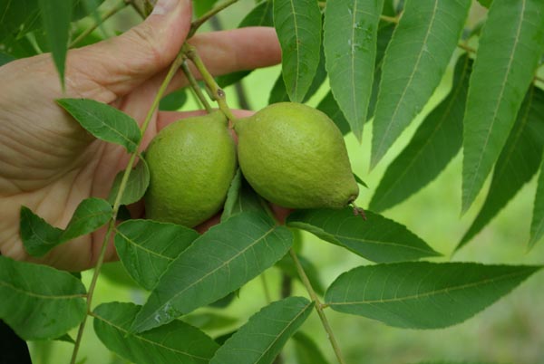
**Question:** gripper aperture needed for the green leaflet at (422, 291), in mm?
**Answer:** 27 millimeters

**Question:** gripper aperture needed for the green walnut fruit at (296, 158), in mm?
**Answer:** 44 millimeters

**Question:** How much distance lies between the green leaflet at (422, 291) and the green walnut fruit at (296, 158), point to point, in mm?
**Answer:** 78 millimeters

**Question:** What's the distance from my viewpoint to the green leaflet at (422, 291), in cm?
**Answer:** 46.1 centimeters

